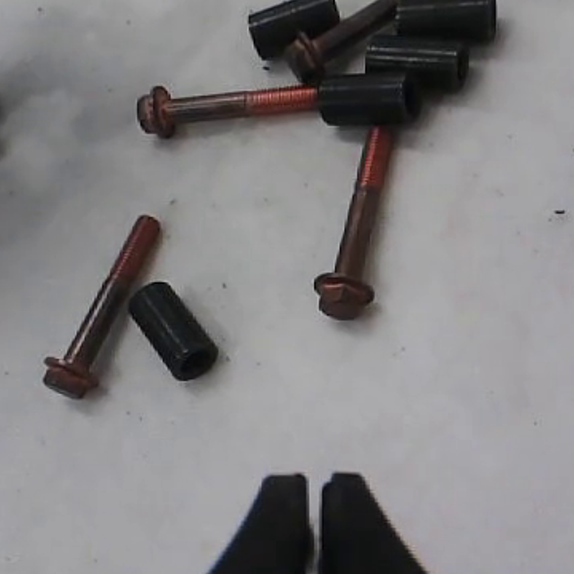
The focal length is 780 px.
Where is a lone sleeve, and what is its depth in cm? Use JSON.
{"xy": [176, 332], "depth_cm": 26.1}
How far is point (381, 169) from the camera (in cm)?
27.4
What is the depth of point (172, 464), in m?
0.260
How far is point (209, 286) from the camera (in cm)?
28.2
